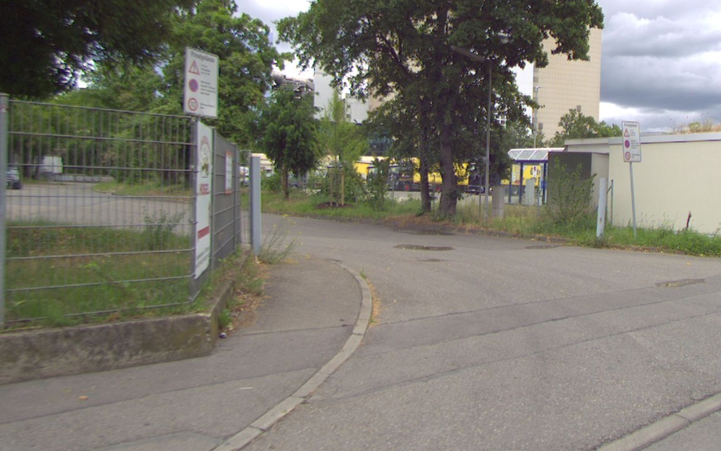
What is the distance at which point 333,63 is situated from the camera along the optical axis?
18456mm

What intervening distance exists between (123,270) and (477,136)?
51.4ft

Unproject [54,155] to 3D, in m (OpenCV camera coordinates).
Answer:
(-2.04, -0.46, 4.34)

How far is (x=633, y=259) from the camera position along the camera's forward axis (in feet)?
38.0

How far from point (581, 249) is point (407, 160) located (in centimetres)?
932

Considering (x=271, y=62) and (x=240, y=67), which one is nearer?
(x=240, y=67)

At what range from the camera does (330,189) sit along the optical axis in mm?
29670

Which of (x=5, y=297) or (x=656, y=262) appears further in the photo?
(x=656, y=262)

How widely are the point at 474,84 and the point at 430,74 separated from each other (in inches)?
93.5

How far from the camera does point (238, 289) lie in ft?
22.1

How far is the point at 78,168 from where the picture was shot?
4.43 metres

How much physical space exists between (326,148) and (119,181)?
69.9 ft

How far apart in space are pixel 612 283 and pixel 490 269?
1.93 m

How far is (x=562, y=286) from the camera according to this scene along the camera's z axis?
830cm

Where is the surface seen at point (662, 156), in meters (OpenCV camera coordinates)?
(8.55, -1.85, 15.98)

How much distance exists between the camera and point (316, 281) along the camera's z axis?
7778mm

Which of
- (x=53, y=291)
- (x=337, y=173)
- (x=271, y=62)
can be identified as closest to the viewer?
(x=53, y=291)

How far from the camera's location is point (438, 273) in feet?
29.7

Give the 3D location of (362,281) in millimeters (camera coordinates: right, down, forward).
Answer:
(37, 692, 7880)

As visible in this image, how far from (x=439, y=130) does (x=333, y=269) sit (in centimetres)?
1144

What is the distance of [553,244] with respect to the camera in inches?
567

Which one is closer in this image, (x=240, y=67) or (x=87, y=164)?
(x=87, y=164)

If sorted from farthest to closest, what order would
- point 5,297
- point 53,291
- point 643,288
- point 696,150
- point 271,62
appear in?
1. point 271,62
2. point 696,150
3. point 643,288
4. point 53,291
5. point 5,297
